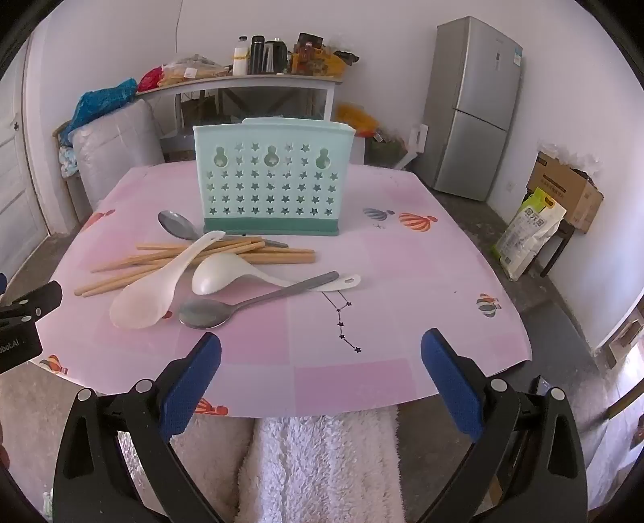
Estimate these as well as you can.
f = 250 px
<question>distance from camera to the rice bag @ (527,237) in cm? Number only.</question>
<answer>98.9</answer>
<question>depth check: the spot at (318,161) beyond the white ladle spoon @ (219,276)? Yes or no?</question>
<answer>Yes.</answer>
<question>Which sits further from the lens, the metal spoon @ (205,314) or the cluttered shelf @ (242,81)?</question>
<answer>cluttered shelf</answer>
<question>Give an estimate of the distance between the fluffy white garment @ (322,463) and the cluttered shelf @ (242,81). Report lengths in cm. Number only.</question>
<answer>127.1</answer>
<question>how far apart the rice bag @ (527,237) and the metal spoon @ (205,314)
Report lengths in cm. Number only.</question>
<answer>148.6</answer>
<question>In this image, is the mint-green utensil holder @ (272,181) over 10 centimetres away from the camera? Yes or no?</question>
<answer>Yes.</answer>
